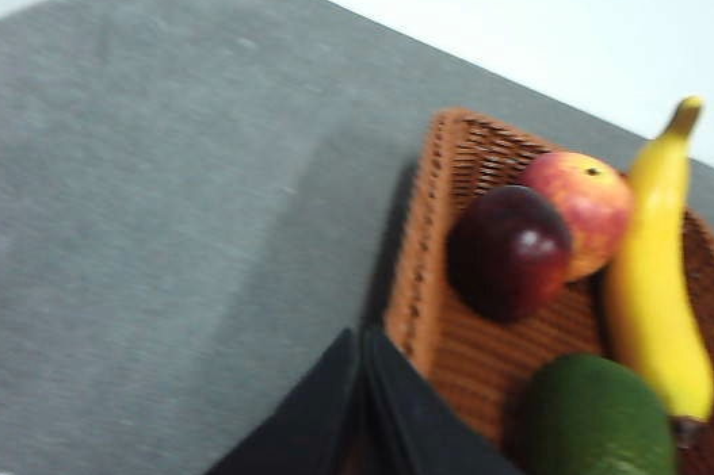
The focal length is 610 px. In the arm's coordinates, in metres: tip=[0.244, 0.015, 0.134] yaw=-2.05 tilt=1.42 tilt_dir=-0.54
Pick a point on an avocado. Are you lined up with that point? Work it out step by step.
Avocado: at (599, 435)
Spot straight below the gripper: below the picture
Offset right in the picture ≈ 0.110 m
Offset up in the picture ≈ 0.054 m
Picture right, in the arm's axes = (cos(yaw), sin(yaw)) = (cos(-2.05), sin(-2.05)) = (-0.461, -0.887)
Picture up, in the arm's axes = (-sin(yaw), cos(yaw)) = (0.887, -0.461)
Move = offset right * picture right + offset up * picture up = 0.110 * (-0.461, -0.887) + 0.054 * (0.887, -0.461) = (-0.003, -0.122) m
New position = tip + move = (0.244, 0.015) + (-0.003, -0.122) = (0.241, -0.107) m
Distance to move = sqrt((-0.003)^2 + (-0.122)^2) = 0.122 m
Lined up (within 0.02 m)? 0.122 >= 0.02, so no
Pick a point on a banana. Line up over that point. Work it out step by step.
Banana: at (657, 264)
Spot straight below the gripper: below the picture
Offset right in the picture ≈ 0.196 m
Offset up in the picture ≈ 0.187 m
Picture right, in the arm's axes = (cos(yaw), sin(yaw)) = (cos(-2.05), sin(-2.05)) = (-0.461, -0.887)
Picture up, in the arm's axes = (-sin(yaw), cos(yaw)) = (0.887, -0.461)
Move = offset right * picture right + offset up * picture up = 0.196 * (-0.461, -0.887) + 0.187 * (0.887, -0.461) = (0.076, -0.260) m
New position = tip + move = (0.244, 0.015) + (0.076, -0.260) = (0.320, -0.245) m
Distance to move = sqrt(0.076^2 + (-0.260)^2) = 0.271 m
Lined up already (within 0.02 m)? 0.271 >= 0.02, so no
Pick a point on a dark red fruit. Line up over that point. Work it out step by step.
Dark red fruit: at (510, 251)
Spot straight below the gripper: below the picture
Offset right in the picture ≈ 0.095 m
Offset up in the picture ≈ 0.151 m
Picture right, in the arm's axes = (cos(yaw), sin(yaw)) = (cos(-2.05), sin(-2.05)) = (-0.461, -0.887)
Picture up, in the arm's axes = (-sin(yaw), cos(yaw)) = (0.887, -0.461)
Move = offset right * picture right + offset up * picture up = 0.095 * (-0.461, -0.887) + 0.151 * (0.887, -0.461) = (0.090, -0.154) m
New position = tip + move = (0.244, 0.015) + (0.090, -0.154) = (0.334, -0.139) m
Distance to move = sqrt(0.090^2 + (-0.154)^2) = 0.178 m
Lined up already (within 0.02 m)? 0.178 >= 0.02, so no
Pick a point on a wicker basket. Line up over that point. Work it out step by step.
Wicker basket: at (424, 228)
Spot straight below the gripper: below the picture
Offset right in the picture ≈ 0.047 m
Offset up in the picture ≈ 0.136 m
Picture right, in the arm's axes = (cos(yaw), sin(yaw)) = (cos(-2.05), sin(-2.05)) = (-0.461, -0.887)
Picture up, in the arm's axes = (-sin(yaw), cos(yaw)) = (0.887, -0.461)
Move = offset right * picture right + offset up * picture up = 0.047 * (-0.461, -0.887) + 0.136 * (0.887, -0.461) = (0.099, -0.104) m
New position = tip + move = (0.244, 0.015) + (0.099, -0.104) = (0.343, -0.089) m
Distance to move = sqrt(0.099^2 + (-0.104)^2) = 0.144 m
Lined up already (within 0.02 m)? 0.144 >= 0.02, so no
